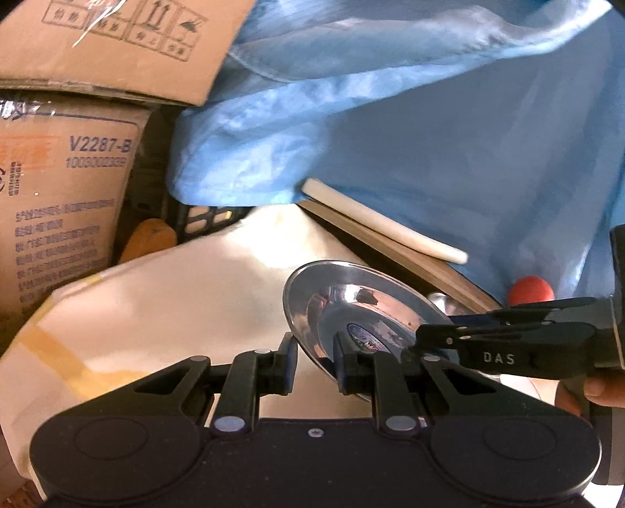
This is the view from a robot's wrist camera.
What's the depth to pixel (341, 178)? Maybe 34.4 centimeters.
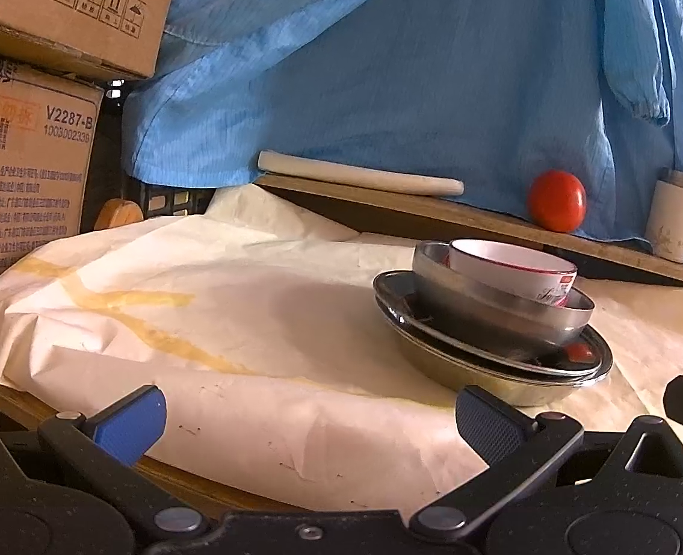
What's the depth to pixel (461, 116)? Maybe 50.7 centimeters.
